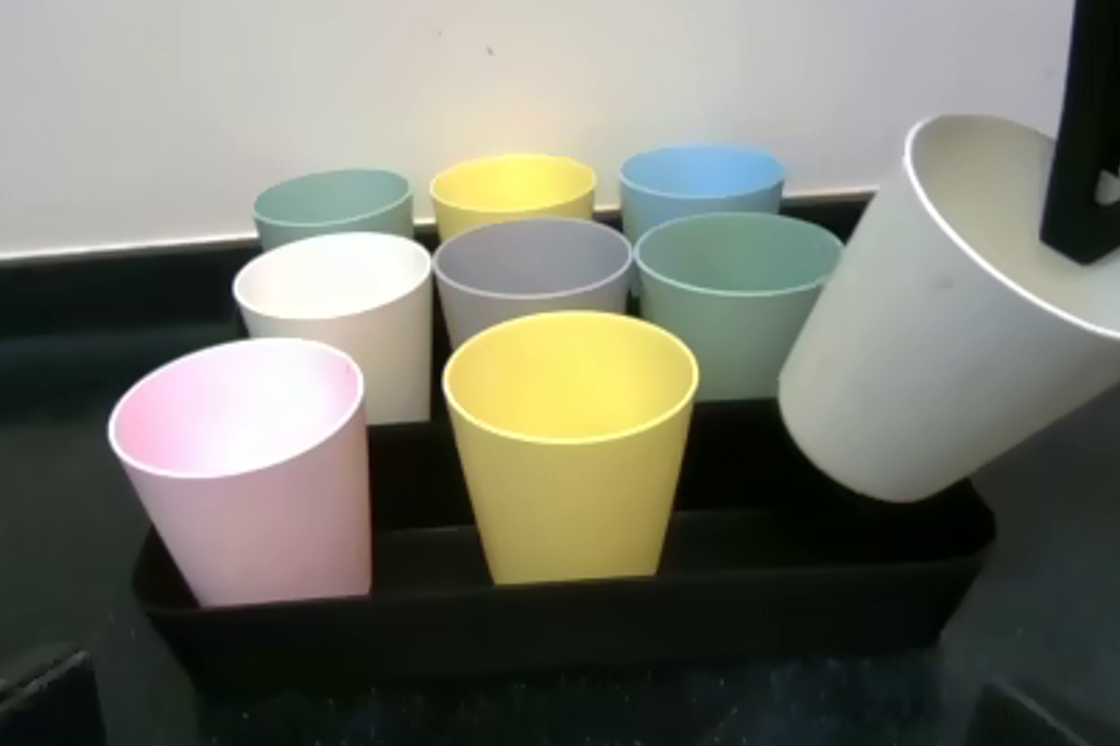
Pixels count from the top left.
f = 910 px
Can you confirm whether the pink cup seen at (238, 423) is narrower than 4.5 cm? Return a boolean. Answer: False
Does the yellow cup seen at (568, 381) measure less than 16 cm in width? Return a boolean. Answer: True
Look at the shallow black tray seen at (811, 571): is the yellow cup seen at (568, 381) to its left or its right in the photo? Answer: Left
